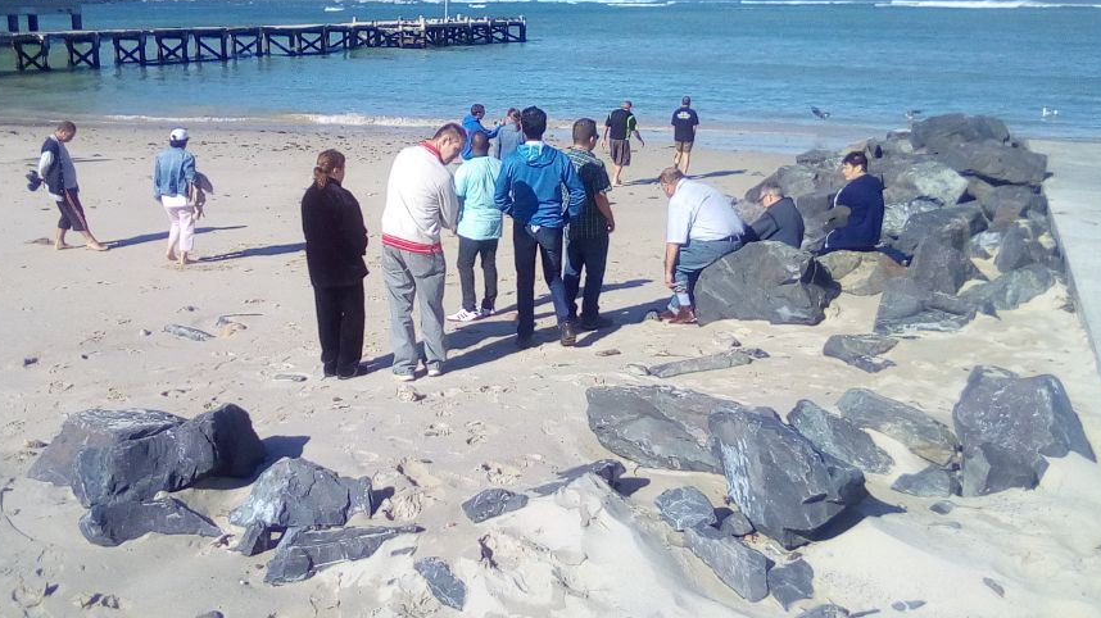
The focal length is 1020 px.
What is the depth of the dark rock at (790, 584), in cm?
388.1
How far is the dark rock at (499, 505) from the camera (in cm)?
436.3
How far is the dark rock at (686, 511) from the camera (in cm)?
430.1
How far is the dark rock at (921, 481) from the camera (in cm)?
464.5
